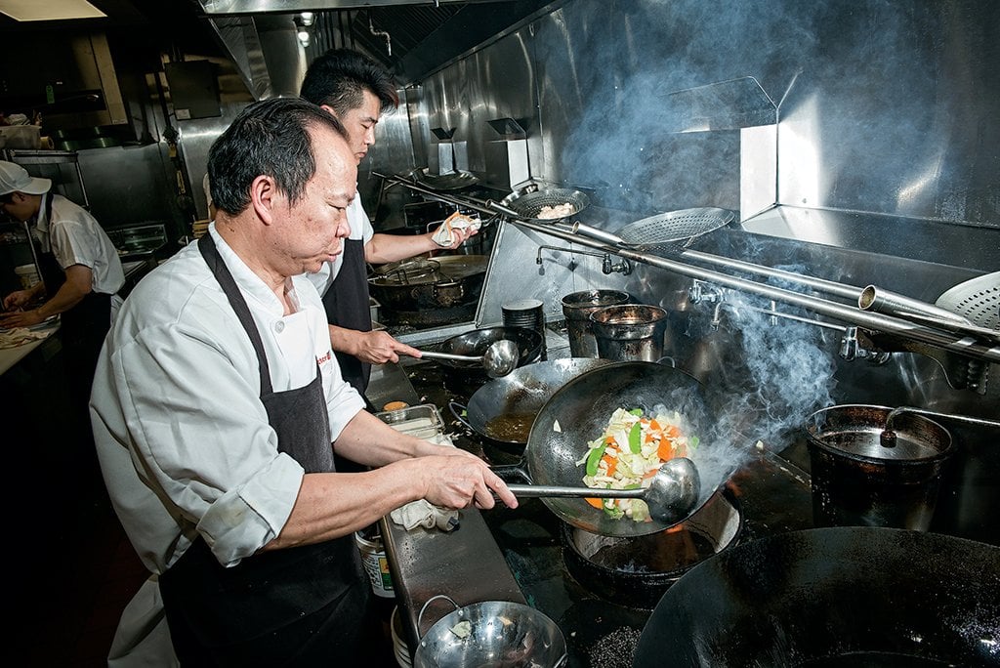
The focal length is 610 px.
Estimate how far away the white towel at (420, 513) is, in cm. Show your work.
Opposite edges: (390, 515), (459, 516)
Actual size ≈ 24.1 cm
Apparent size = √((459 - 390)² + (516 - 515)²) = 69 px
Distance = focal length · actual size / apparent size = 610 · 24.1 / 69 = 213.1 cm
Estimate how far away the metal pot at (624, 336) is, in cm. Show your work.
Opposite edges: (591, 327), (666, 327)
Actual size ≈ 32.8 cm
Apparent size = 666 - 591 = 75 px
Distance = focal length · actual size / apparent size = 610 · 32.8 / 75 = 266.8 cm
